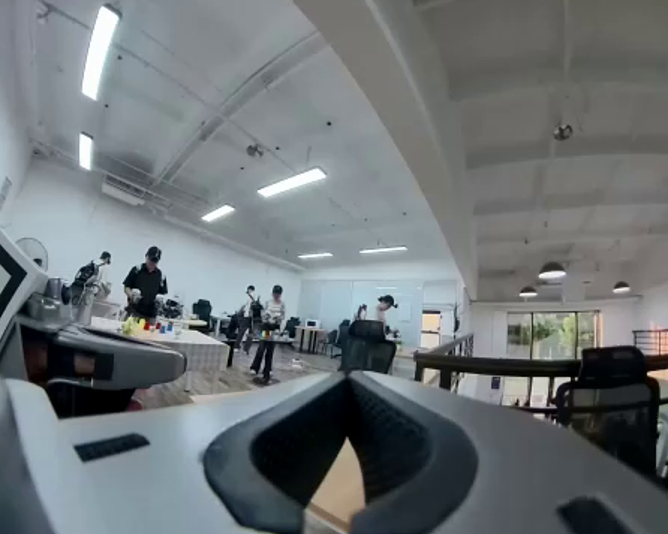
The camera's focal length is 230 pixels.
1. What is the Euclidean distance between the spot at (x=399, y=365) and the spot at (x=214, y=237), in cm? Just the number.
547.7
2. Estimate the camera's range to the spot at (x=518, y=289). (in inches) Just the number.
217.3
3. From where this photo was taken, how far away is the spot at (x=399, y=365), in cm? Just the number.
466.7
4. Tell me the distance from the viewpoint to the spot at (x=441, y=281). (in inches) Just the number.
214.3
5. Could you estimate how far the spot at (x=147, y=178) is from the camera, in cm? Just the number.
376.9
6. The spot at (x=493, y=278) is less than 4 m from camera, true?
no
